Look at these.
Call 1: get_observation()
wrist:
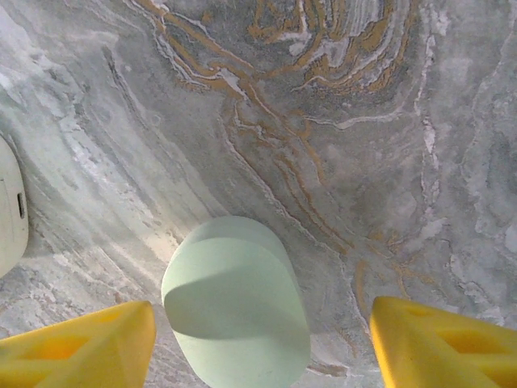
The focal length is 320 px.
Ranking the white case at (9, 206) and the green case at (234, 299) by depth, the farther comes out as the white case.
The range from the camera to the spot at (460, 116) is 100 millimeters.
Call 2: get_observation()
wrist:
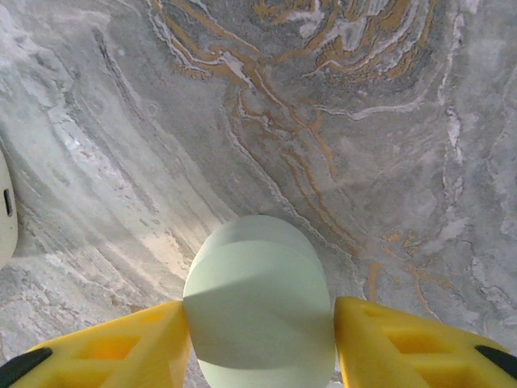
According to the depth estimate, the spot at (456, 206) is 99 millimeters from the camera.
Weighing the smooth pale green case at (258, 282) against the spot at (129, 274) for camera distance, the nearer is the smooth pale green case at (258, 282).
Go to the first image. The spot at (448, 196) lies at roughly 107 millimeters from the camera.
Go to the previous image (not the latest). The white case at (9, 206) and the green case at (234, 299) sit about 79 millimeters from each other.
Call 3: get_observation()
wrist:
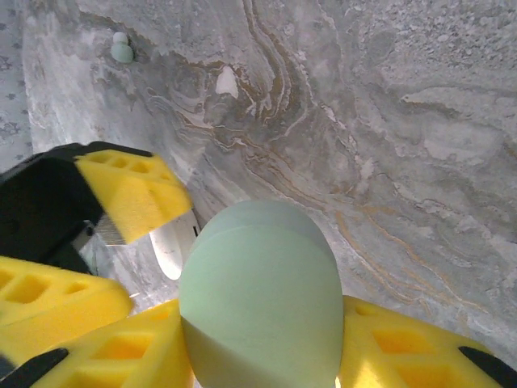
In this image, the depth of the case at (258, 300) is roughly 71 millimeters.
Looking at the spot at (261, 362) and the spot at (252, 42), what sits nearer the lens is the spot at (261, 362).
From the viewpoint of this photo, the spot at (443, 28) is 114 millimeters away.
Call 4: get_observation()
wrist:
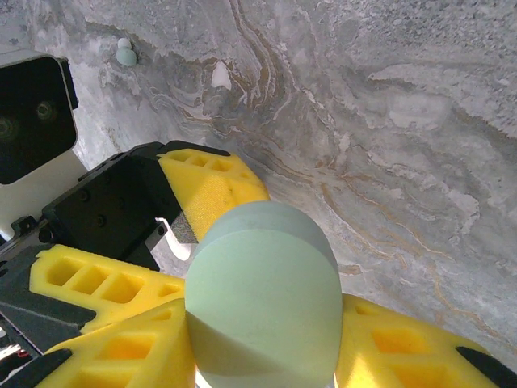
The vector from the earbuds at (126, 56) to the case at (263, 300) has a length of 287 millimeters.
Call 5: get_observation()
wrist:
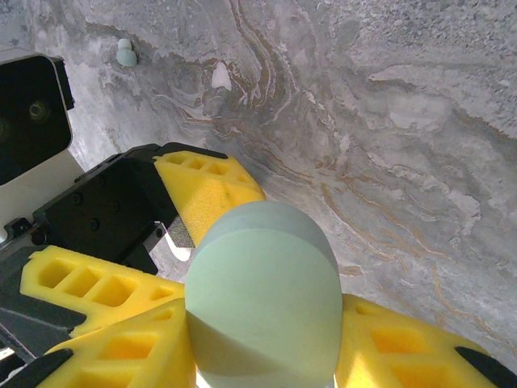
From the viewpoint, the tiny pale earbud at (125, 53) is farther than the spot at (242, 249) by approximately 212 millimeters.
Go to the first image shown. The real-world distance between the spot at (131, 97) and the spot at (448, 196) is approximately 110 millimeters.
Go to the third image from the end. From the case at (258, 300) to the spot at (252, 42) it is 152 millimeters.
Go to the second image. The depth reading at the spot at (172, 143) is 96 millimeters.
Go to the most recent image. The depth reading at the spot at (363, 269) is 170 millimeters.
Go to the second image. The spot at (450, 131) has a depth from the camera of 92 millimeters.
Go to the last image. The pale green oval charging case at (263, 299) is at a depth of 74 millimeters.
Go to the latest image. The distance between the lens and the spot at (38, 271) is 104 millimeters.
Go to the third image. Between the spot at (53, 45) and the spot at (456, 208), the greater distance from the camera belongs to the spot at (53, 45).
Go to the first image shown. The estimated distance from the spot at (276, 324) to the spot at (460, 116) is 86 millimeters.
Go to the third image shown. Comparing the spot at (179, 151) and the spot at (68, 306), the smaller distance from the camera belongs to the spot at (68, 306).
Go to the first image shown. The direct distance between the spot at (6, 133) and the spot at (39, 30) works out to 35 millimeters.
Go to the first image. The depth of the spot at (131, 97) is 100 millimeters.
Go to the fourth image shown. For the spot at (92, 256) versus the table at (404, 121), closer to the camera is the spot at (92, 256).
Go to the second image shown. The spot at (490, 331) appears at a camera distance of 113 millimeters.
